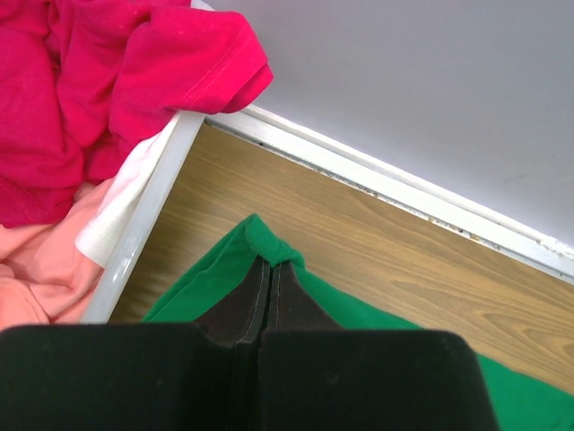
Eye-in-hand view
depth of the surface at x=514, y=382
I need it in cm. Approx. 33.1 centimeters
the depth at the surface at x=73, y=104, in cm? Approx. 25.1 centimeters
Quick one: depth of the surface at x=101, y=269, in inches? Approx. 8.6 inches
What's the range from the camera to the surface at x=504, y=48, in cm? Approx. 18.6 centimeters
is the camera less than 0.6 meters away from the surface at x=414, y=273 Yes
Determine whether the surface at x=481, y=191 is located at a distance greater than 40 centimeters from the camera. No
